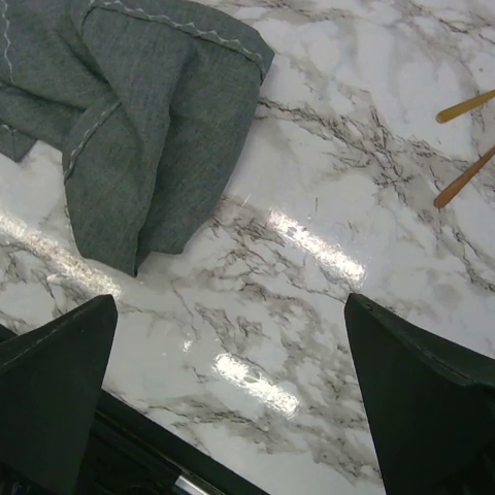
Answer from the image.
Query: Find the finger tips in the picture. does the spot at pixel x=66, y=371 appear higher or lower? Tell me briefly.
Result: The spot at pixel x=66, y=371 is lower in the picture.
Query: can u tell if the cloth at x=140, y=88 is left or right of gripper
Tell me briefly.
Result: Left, no doubt.
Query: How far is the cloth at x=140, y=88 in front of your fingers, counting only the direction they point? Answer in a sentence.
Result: The cloth at x=140, y=88 is 8.4 inches ahead.
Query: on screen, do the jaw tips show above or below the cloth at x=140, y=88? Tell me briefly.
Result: The jaw tips appear below the cloth at x=140, y=88 in the picture.
